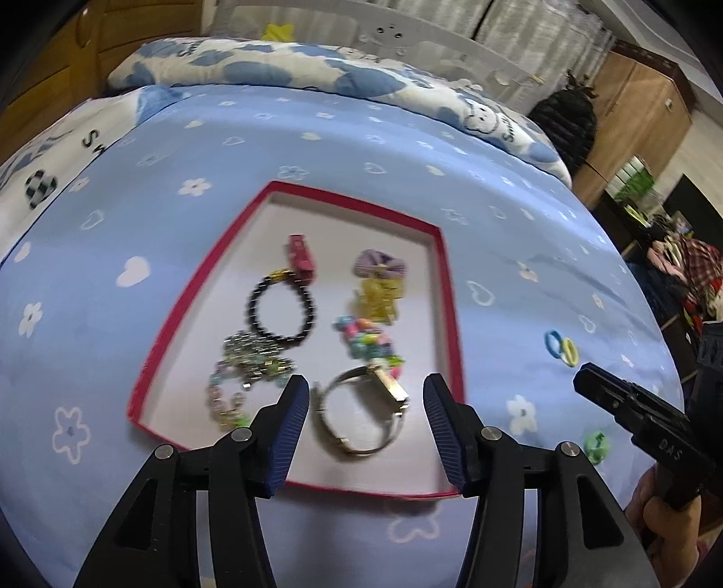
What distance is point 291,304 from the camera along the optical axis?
0.225 meters

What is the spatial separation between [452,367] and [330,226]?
0.199m

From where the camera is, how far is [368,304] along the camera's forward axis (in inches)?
9.30

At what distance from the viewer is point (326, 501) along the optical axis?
13.9cm

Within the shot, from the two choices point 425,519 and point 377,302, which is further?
point 377,302

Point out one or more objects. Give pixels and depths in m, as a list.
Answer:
- red-rimmed tray (445, 281): 0.270 m

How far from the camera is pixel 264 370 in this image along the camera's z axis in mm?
180

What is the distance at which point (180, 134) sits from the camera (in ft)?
1.154

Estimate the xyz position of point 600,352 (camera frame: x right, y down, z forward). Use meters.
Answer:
(0.384, 0.069, 0.330)

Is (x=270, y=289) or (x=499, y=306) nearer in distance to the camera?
(x=270, y=289)

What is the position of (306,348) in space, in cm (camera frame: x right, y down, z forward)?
(-4.4, 2.9, 20.5)

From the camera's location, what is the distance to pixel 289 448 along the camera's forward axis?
86 mm

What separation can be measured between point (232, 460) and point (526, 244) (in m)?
0.523

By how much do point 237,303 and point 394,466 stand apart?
0.564 feet

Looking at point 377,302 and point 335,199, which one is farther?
point 335,199

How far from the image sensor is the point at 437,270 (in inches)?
11.57

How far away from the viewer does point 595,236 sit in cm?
70.4

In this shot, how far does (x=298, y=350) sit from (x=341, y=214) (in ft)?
0.601
